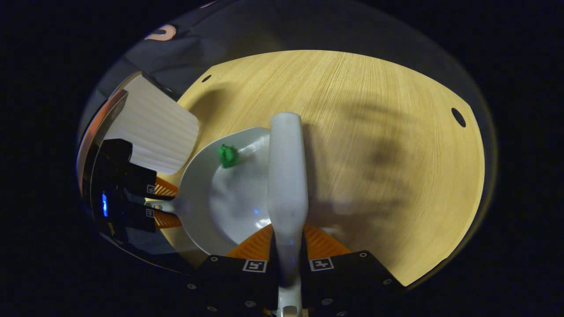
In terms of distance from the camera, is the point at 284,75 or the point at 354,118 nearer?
the point at 354,118

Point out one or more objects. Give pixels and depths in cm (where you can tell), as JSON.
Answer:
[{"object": "bin", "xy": [154, 127]}, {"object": "dustpan", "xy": [229, 198], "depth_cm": 19.8}, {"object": "green scrap", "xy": [228, 155]}]

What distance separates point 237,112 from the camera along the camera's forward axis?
0.242m

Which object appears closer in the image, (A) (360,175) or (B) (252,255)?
(B) (252,255)

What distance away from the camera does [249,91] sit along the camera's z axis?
0.252 m

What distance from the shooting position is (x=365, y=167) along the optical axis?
0.146 m

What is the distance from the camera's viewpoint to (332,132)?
170 millimetres

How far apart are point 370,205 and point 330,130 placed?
0.386ft

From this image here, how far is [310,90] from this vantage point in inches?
7.83

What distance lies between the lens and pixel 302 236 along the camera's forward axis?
0.110 m

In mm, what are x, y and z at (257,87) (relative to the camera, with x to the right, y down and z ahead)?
(-52, -173, 248)

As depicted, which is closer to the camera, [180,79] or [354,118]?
[354,118]

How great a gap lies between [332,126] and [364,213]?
0.130 metres

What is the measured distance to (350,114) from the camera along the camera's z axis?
0.166 meters

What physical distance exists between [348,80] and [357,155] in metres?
0.153

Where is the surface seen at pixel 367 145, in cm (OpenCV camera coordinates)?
(10.3, -2.3, 15.0)

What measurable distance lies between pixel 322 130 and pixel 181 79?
63.1 cm

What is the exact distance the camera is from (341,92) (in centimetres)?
18.0
